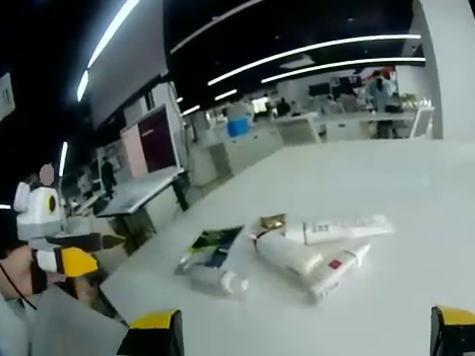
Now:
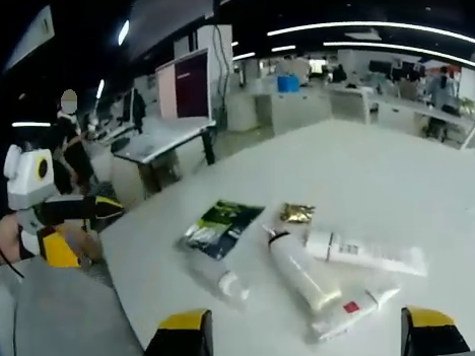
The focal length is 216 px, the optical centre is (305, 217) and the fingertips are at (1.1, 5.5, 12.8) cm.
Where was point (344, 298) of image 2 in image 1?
[327, 260]
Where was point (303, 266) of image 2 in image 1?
[287, 247]
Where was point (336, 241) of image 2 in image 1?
[309, 226]
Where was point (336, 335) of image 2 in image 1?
[330, 289]
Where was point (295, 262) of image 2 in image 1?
[279, 247]
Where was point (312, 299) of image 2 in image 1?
[300, 268]
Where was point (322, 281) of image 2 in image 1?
[304, 252]
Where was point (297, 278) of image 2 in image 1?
[284, 258]
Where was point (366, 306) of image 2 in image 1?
[348, 260]
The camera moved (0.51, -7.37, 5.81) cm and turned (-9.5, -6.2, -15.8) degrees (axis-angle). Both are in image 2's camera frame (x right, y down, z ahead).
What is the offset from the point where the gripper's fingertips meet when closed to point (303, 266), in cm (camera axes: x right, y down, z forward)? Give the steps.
In image 1: (287, 247)
Lens distortion: small
Corrected for the turn = (287, 247) rotated by (9.5, 6.2, 15.8) degrees = (308, 209)
Disparity in y = 209 − 266 = -57 px
Pixels from centre = 209 − 217 = -8 px
Depth = (focal length × move down − pixels from centre × move ahead) ÷ disparity = (216 × (-7.37) − (-8) × 5.81) ÷ (-57) = (-1591.92 − (-46.48)) ÷ (-57) = -1545.44 ÷ (-57) = 27.1 cm
Right of the camera = (x − centre x) × depth ÷ focal length = (303 − 305) × 27.1 ÷ 216 = -0.3 cm
Down from the camera = (y − centre y) × depth ÷ focal length = (266 − 217) × 27.1 ÷ 216 = 6.1 cm
From the fingertips = (right, down, depth) − fingertips = (-0.3, 6.1, 27.1) − (1.1, 5.5, 12.8) = (-1.4, 0.6, 14.3) cm
If I closed now, would that point be between the fingertips? no
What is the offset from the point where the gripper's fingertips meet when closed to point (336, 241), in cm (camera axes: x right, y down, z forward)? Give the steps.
In image 1: (309, 226)
Lens distortion: small
Corrected for the turn = (309, 226) rotated by (9.5, 6.2, 15.8) degrees = (335, 194)
Disparity in y = 194 − 241 = -47 px
Pixels from centre = 194 − 217 = -23 px
Depth = (focal length × move down − pixels from centre × move ahead) ÷ disparity = (216 × (-7.37) − (-23) × 5.81) ÷ (-47) = (-1591.92 − (-133.63)) ÷ (-47) = -1458.29 ÷ (-47) = 31.0 cm
Right of the camera = (x − centre x) × depth ÷ focal length = (336 − 305) × 31.0 ÷ 216 = 4.4 cm
Down from the camera = (y − centre y) × depth ÷ focal length = (241 − 217) × 31.0 ÷ 216 = 3.4 cm
From the fingertips = (right, down, depth) − fingertips = (4.4, 3.4, 31.0) − (1.1, 5.5, 12.8) = (3.3, -2.1, 18.2) cm
If I closed now, would that point be between the fingertips? no
